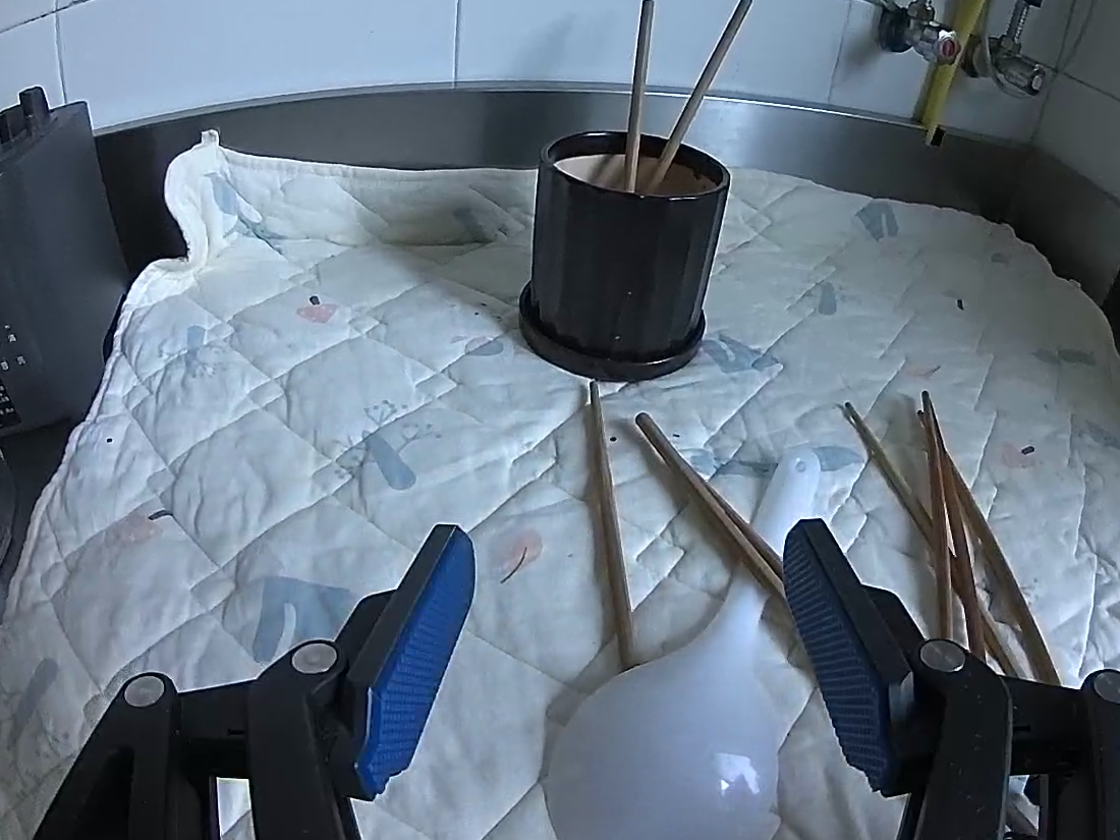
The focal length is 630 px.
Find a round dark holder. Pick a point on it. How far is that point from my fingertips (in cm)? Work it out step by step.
Where the fingertips would meet: pixel (627, 531), depth ≈ 13.1 cm
Round dark holder: pixel (613, 297), depth ≈ 32.0 cm
Forward = object depth - fingertip depth = 32.0 - 13.1 = 18.9 cm
Right of the fingertips ≈ -0.8 cm
Down from the fingertips ≈ -7.1 cm
Total distance = sqrt(forward^2 + right^2 + down^2) = sqrt(18.9^2 + (-0.8)^2 + (-7.1)^2) = 20.2 cm
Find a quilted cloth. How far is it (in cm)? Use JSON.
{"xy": [324, 384], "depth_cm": 30.6}
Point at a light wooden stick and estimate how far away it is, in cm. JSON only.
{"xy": [726, 40], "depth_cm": 34.7}
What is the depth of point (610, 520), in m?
0.262
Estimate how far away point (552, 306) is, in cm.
33.7
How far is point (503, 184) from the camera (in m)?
0.442
